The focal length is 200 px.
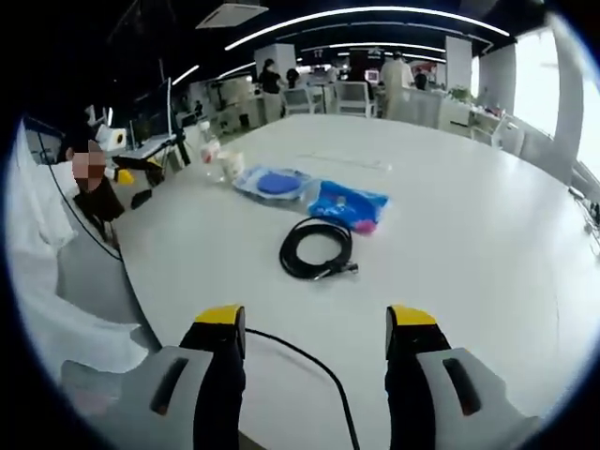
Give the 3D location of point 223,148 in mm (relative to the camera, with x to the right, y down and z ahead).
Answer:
(-390, -315, 788)

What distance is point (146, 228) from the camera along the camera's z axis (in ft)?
1.304

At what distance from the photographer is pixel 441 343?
58 mm

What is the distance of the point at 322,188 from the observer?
0.369 meters

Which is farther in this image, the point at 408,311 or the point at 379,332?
the point at 379,332

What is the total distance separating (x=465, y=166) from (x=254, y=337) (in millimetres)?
692

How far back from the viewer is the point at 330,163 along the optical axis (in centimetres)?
52.6

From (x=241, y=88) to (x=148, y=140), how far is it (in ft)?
15.696

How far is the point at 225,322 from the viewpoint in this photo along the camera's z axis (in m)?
0.080

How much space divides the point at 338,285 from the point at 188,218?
0.368 meters

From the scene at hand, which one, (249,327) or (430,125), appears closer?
(249,327)

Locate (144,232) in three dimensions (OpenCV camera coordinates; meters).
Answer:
(-0.436, 0.037, 0.384)

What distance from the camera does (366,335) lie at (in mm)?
191

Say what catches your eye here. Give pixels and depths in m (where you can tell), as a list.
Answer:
- bottle (205, 150): 0.449 m
- disc pack (274, 182): 0.451 m
- blue bag (348, 203): 0.357 m
- thin black wire (317, 361)
- cup (231, 165): 0.452 m
- coiled cable (314, 248)

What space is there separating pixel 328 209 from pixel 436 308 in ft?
0.798

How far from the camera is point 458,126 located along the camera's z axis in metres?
3.182

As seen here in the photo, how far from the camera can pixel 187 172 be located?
2.121 feet

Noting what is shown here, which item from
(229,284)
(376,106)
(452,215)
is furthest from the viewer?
(376,106)
